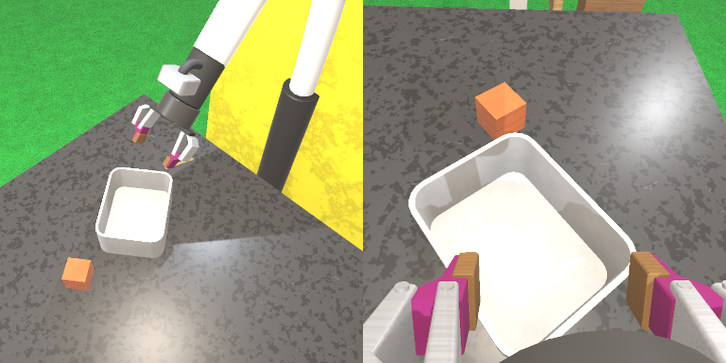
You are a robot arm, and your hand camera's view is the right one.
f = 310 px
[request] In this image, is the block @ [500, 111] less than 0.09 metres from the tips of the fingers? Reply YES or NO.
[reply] NO
